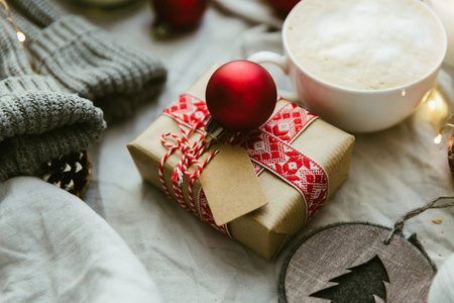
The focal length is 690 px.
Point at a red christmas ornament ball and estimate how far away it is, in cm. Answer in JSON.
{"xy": [241, 95], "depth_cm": 41.2}
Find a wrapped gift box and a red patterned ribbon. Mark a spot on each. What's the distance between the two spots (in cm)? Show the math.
Wrapped gift box: pixel (276, 184), depth ≈ 42.6 cm
Red patterned ribbon: pixel (264, 153), depth ≈ 43.8 cm
Offset in the image plane ≈ 2.0 cm
Depth offset = 43.8 - 42.6 = 1.2 cm
Distance = √(offset in the image plane² + depth offset²) = √(2.0² + 1.2²) = 2.3 cm
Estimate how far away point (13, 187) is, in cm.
43.4
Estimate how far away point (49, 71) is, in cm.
49.5
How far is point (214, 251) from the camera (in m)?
0.457
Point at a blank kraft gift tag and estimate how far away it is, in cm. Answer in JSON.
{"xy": [231, 184], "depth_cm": 42.5}
